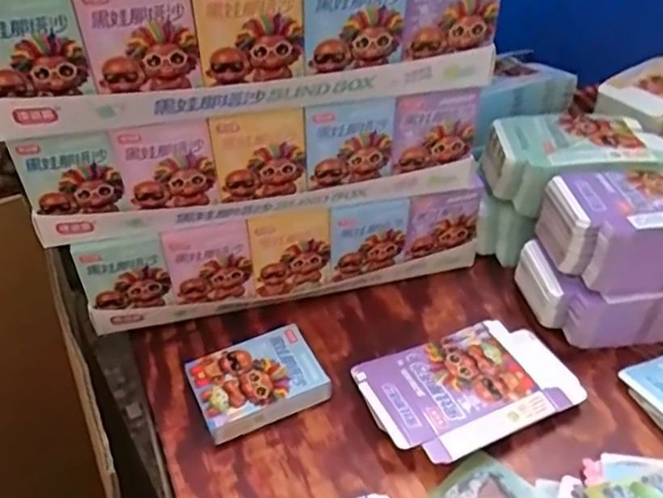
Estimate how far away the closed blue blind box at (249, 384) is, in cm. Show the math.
Edge pixels: (199, 406), (316, 359)
True span ≈ 9.7 cm
Span in the image = √((316 - 199)² + (406 - 359)²) = 126 px
Focal length ≈ 640 px
Distance from the camera = focal length · true span / span in the image = 640 · 9.7 / 126 = 49.3 cm
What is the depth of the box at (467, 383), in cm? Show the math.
Edge pixels: (378, 427), (548, 348)
True span ≈ 14.1 cm
Span in the image = √((548 - 378)² + (427 - 348)²) = 187 px
Distance from the camera = focal length · true span / span in the image = 640 · 14.1 / 187 = 48.3 cm
